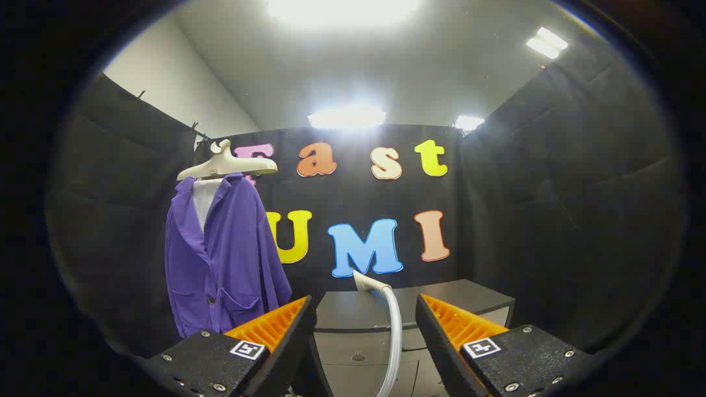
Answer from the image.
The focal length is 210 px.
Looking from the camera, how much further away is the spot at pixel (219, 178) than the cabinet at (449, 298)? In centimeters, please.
8.7
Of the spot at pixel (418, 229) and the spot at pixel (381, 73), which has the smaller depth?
spot at pixel (418, 229)
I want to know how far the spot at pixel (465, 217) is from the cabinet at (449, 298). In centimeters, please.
70.8
